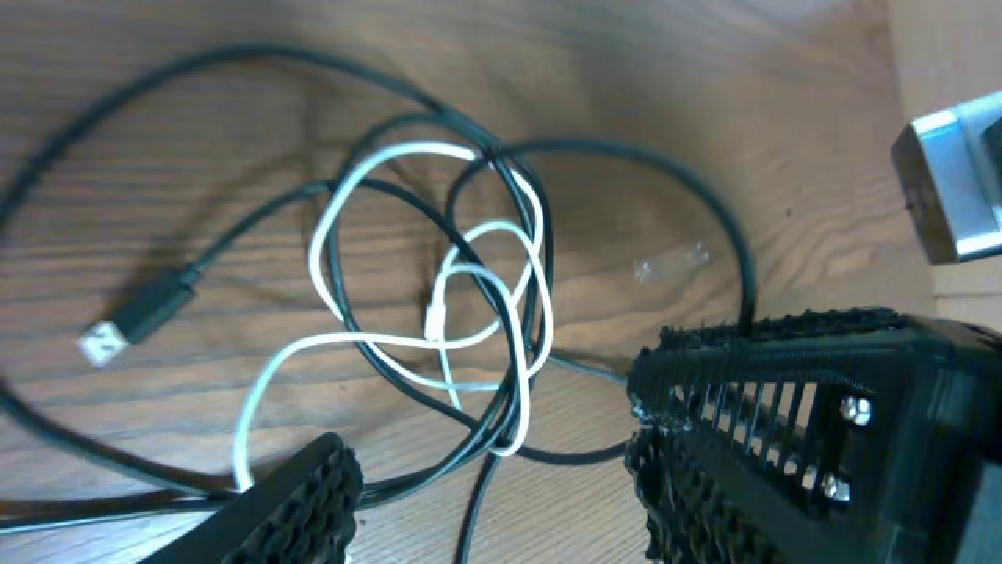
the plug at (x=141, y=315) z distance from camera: 18.5 cm
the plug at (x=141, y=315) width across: 1.4 cm
